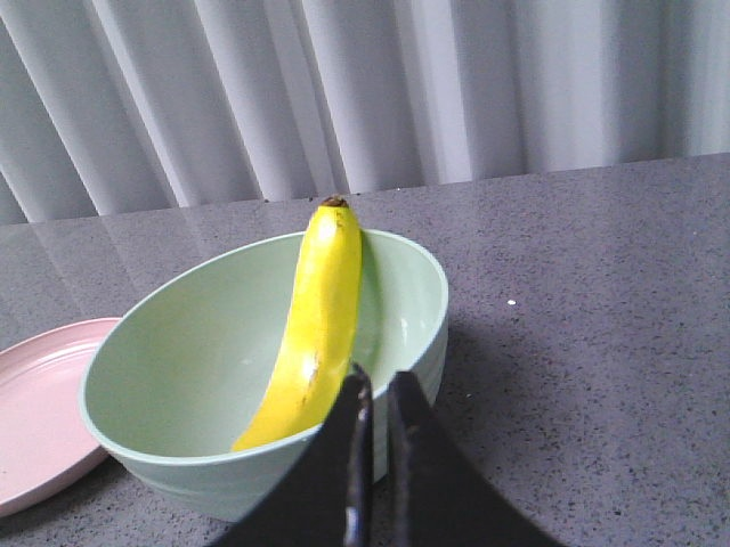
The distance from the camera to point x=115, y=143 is 78.3 cm.
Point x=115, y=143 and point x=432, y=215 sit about 47.6 cm from each other.
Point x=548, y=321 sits 39.7 cm from the camera.
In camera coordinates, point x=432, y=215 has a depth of 59.3 cm.
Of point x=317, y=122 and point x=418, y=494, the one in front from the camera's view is point x=418, y=494.
